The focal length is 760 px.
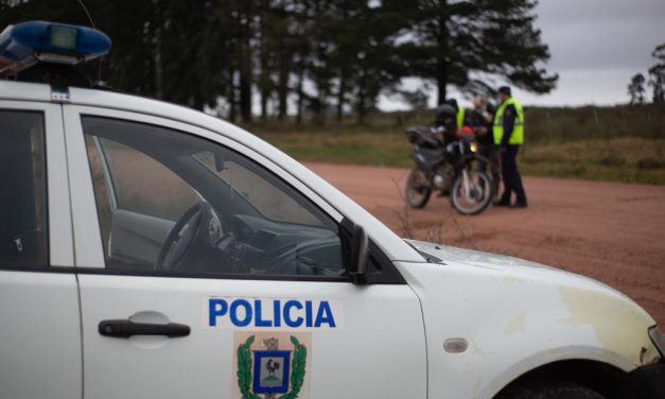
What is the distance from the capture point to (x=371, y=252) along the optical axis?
2730 mm

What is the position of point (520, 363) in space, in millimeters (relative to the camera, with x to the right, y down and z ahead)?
(670, 585, 2699)

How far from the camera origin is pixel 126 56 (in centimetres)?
615

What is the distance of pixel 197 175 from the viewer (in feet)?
9.41

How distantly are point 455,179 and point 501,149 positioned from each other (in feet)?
3.55

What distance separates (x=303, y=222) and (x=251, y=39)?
46975mm

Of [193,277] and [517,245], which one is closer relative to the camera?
[193,277]

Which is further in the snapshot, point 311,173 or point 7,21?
point 7,21

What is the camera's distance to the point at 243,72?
152 feet

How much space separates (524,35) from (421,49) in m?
5.85

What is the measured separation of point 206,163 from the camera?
2.79 meters

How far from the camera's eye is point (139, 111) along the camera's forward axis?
8.52 feet

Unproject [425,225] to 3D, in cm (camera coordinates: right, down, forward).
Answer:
(129, 36, 1048)

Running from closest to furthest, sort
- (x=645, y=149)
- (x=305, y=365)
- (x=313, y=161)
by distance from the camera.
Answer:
(x=305, y=365), (x=645, y=149), (x=313, y=161)

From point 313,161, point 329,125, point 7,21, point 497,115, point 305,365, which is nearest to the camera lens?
point 305,365

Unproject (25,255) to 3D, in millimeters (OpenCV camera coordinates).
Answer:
(-989, 180, 2441)

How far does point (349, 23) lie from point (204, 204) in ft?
148

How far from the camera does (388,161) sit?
23109 mm

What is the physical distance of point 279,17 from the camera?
48.4 metres

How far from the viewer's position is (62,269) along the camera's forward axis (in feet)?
7.84

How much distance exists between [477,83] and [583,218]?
36.2 metres

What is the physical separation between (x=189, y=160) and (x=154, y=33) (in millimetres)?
15116

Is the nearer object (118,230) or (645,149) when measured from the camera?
(118,230)
